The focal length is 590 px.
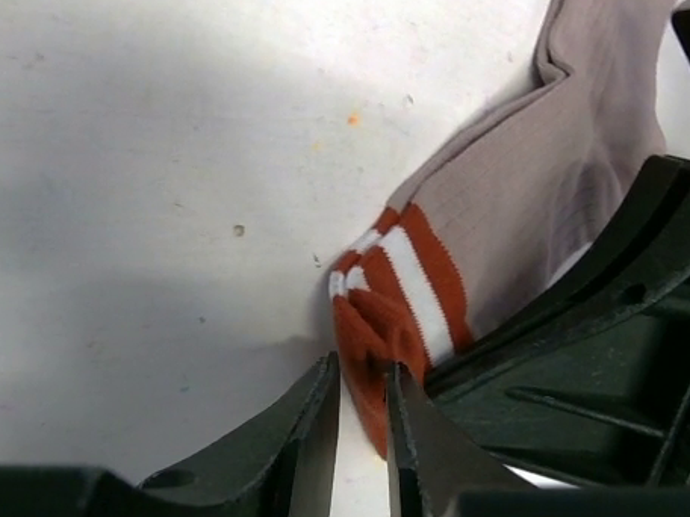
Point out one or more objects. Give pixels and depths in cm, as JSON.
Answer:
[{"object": "pink sock", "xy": [539, 209], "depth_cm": 21.6}]

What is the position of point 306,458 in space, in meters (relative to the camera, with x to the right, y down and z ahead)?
(-0.006, 0.031, 0.089)

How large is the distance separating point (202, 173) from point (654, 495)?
4.67 inches

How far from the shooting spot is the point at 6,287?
0.373 feet

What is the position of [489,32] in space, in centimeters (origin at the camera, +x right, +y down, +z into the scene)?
(4.6, -7.1, 18.8)

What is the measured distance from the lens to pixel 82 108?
0.12 metres

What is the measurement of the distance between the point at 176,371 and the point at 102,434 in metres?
0.02

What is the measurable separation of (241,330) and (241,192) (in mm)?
34

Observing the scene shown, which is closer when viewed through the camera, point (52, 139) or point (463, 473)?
point (463, 473)

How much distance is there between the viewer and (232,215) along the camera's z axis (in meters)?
0.14

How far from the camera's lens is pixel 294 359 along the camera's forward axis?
0.16 metres

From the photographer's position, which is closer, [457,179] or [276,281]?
[276,281]

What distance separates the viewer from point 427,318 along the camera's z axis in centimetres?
18.4

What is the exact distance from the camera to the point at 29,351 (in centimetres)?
11.8

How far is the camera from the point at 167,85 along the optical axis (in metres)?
0.13

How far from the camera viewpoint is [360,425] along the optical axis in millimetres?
185

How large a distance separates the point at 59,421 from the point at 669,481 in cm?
16.4

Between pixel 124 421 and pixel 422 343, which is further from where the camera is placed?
pixel 422 343
